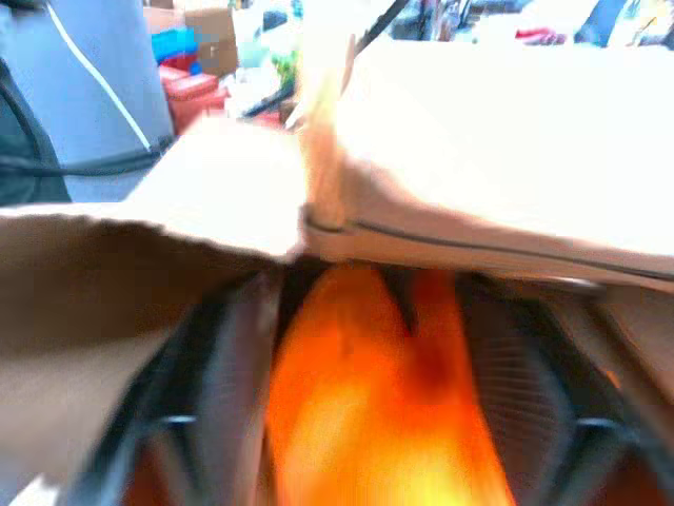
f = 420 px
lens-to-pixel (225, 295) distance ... 7.9 cm
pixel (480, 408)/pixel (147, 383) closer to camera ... Pixel (147, 383)
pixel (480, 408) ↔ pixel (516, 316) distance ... 2.5 cm
